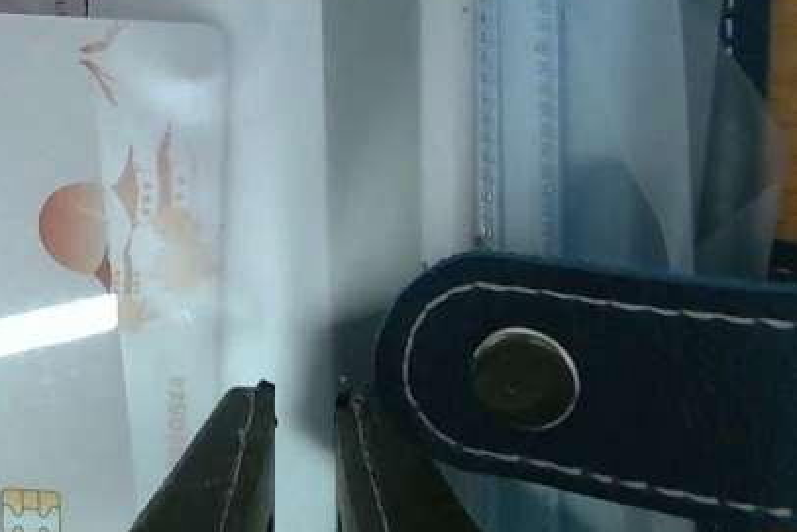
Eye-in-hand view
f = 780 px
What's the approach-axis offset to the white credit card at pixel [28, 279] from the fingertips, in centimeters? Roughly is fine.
2 cm ahead.

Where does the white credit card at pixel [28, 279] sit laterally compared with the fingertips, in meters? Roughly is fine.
It's 0.04 m to the left.

